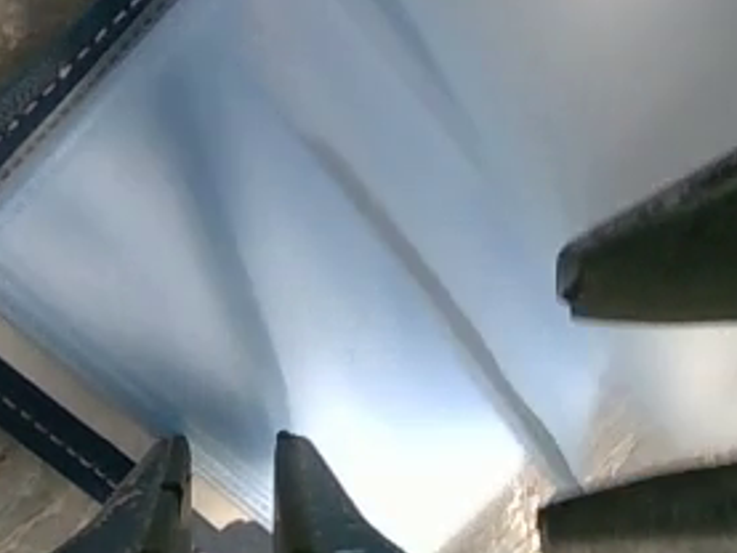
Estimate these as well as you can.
[INFO] point (126, 461) camera range: 0.145 m
[INFO] point (174, 487) vs point (733, 394) farther: point (733, 394)
[INFO] point (706, 75) range from camera: 0.181 m
[INFO] direct distance point (733, 394)–point (208, 357): 0.123 m
[INFO] range to point (235, 168): 0.139 m
